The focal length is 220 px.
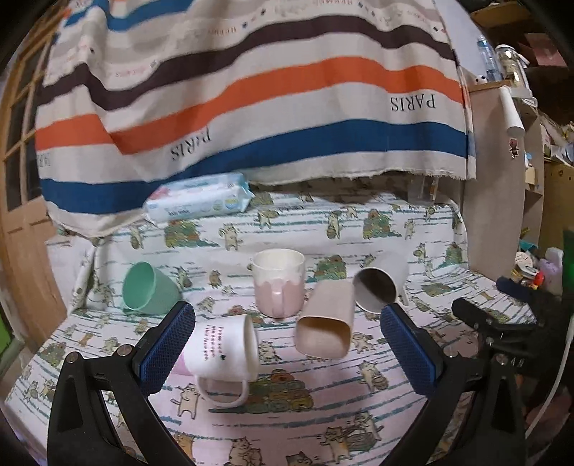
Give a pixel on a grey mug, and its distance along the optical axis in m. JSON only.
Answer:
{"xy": [380, 283], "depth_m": 0.397}

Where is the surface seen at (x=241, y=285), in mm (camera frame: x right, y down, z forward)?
(-88, 91, 423)

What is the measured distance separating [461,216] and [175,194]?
0.707 m

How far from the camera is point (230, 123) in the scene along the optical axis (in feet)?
1.292

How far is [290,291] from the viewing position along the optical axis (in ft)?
1.047

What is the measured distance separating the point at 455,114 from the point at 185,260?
0.671m

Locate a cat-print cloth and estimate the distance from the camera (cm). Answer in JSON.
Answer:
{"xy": [323, 412], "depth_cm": 17.1}

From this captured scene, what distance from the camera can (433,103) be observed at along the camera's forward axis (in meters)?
0.318

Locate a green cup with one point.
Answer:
(149, 288)

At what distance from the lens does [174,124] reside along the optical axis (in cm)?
37.3

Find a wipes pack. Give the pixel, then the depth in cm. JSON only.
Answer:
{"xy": [199, 197], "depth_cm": 36.8}

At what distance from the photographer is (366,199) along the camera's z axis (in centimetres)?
49.1

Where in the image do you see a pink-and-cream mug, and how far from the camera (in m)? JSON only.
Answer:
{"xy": [280, 281], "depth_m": 0.307}

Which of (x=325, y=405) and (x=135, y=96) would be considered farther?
(x=135, y=96)

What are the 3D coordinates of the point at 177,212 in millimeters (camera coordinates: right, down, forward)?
(-197, -50, 365)

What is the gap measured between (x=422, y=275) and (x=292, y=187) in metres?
0.399

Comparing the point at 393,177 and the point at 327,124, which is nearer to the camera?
the point at 327,124

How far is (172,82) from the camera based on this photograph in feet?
1.024

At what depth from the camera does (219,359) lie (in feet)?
0.608

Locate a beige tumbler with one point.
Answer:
(327, 322)

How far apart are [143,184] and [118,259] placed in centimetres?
17.1

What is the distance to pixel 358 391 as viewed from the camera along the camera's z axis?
0.629ft

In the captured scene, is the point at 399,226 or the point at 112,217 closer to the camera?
the point at 112,217
